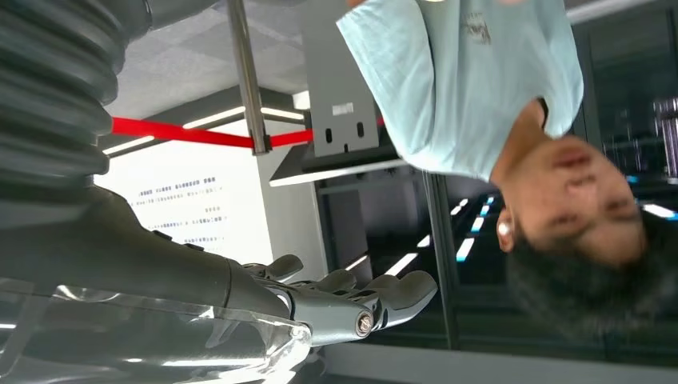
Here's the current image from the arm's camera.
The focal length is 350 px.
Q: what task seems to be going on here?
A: not clear, maybe just testing the robot hand
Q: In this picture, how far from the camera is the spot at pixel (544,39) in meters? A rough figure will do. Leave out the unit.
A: 0.5
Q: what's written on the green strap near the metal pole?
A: the strap is red, with no visible writing
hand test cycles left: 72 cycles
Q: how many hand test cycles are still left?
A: there are 72 cycles left.
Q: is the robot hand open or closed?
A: it looks open
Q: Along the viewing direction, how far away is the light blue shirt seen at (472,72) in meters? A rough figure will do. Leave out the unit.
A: 0.5
